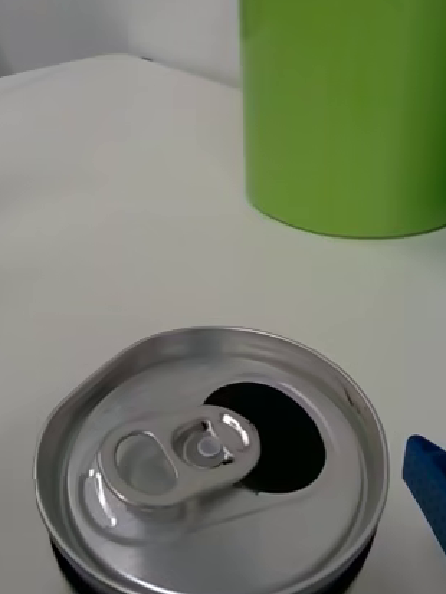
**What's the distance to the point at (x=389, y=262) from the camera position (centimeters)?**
about 31.1 centimeters

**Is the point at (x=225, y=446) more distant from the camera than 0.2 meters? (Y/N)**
N

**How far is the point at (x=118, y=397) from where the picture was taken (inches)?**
about 3.7 inches

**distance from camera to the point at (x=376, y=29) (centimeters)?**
about 26.7 centimeters

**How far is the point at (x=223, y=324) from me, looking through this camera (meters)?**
about 0.273 meters

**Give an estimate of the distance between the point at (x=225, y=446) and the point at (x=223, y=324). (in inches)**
about 7.4 inches

